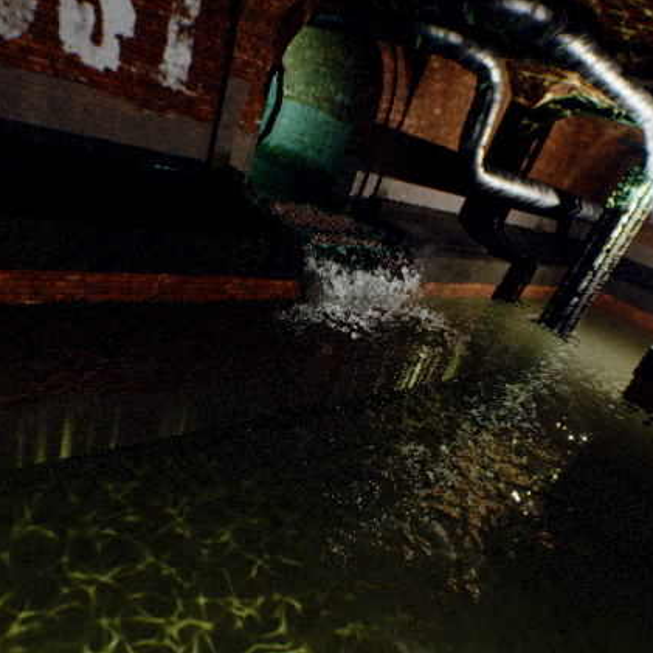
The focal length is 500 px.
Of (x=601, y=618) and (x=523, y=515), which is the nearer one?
(x=601, y=618)

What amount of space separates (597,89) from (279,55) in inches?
231

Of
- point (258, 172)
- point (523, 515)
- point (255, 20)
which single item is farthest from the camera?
point (258, 172)

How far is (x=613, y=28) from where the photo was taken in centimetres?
858

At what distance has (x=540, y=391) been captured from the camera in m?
20.9

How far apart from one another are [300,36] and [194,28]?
22.0 feet

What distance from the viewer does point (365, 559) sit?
1004 centimetres

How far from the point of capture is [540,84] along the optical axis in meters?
14.2

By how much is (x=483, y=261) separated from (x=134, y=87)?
986 cm

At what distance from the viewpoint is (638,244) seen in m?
22.5

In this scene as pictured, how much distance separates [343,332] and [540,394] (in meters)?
12.2

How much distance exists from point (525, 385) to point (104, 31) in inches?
539

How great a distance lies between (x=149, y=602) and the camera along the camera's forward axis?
7.40m

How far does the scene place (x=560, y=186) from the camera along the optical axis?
19893 millimetres

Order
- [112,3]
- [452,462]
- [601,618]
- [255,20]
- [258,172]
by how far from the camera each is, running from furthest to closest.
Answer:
[258,172] > [452,462] > [601,618] > [255,20] > [112,3]

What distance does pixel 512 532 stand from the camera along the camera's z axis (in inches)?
472

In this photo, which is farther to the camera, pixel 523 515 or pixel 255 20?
pixel 523 515

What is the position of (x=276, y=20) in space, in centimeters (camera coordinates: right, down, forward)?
(-92, -530, 918)

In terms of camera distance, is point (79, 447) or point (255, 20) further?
point (255, 20)

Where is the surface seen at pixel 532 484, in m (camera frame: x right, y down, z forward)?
(5.52, 4.33, 13.46)

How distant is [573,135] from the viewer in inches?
745

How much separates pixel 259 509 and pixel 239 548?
39.8 inches

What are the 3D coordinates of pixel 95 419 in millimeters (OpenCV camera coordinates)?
(-4062, 1650, 8319)
